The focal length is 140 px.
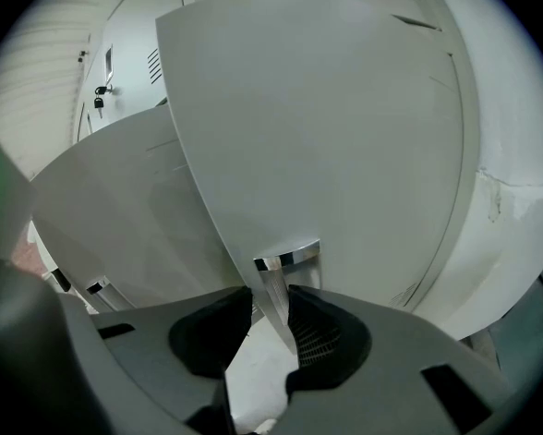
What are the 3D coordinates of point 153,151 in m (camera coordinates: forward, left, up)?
(0.115, 0.126, 0.070)

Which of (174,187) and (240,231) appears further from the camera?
(174,187)

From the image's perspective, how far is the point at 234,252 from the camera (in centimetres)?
8.7

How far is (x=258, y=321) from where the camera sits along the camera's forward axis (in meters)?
0.274

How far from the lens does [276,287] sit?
0.323 feet

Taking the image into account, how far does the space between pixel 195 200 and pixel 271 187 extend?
121 millimetres

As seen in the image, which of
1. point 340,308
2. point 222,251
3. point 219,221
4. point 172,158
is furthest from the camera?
point 222,251

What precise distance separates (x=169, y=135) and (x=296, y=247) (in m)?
0.172

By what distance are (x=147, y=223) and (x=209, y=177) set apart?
12.3cm

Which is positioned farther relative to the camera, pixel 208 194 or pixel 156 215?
pixel 156 215

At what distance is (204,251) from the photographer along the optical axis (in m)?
0.173

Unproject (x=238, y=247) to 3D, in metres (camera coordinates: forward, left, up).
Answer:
(0.087, 0.021, -0.020)

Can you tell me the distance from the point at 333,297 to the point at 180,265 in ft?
0.579

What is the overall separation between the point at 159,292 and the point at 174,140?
19.0cm

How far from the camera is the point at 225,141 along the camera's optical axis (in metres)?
0.064

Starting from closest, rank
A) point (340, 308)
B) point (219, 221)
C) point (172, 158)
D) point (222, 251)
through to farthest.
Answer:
1. point (340, 308)
2. point (219, 221)
3. point (172, 158)
4. point (222, 251)

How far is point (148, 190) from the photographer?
12.0 cm

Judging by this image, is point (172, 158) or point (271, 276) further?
point (172, 158)

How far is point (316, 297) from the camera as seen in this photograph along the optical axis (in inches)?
2.83

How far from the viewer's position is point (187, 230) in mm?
156

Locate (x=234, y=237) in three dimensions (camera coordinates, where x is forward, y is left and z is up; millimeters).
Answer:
(84, 23, -13)

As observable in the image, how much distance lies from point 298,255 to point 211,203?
64mm

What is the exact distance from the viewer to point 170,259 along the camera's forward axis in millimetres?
148
